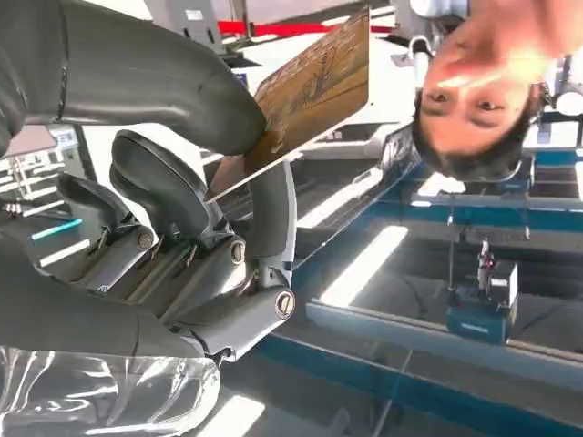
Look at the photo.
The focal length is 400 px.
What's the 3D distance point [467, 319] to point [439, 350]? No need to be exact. 30 centimetres.
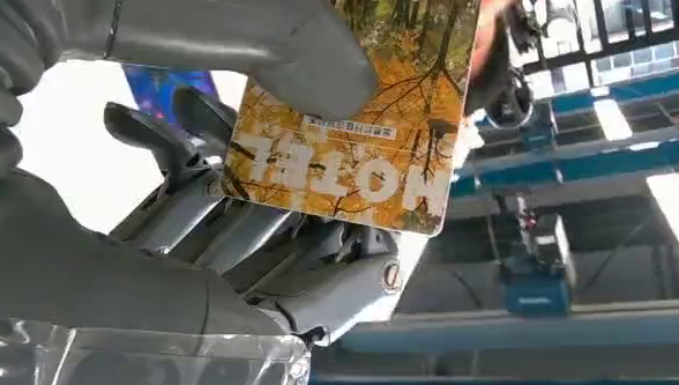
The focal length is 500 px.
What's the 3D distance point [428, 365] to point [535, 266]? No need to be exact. 72 centimetres.
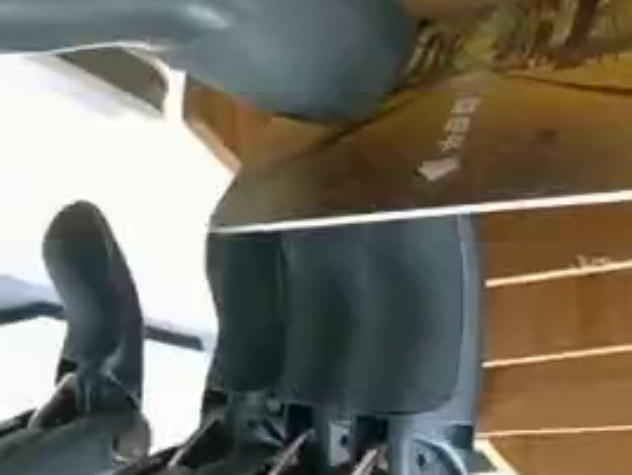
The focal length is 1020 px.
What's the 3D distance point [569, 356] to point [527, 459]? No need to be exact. 5 centimetres.
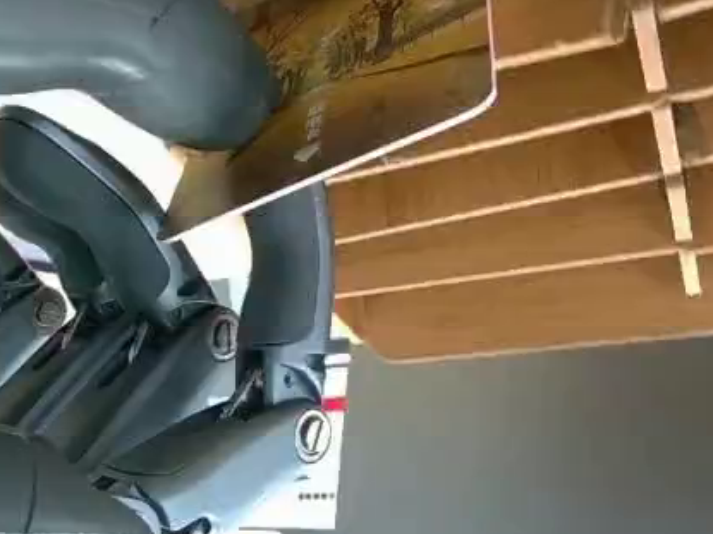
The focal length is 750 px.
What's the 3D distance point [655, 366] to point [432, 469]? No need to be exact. 10 centimetres.
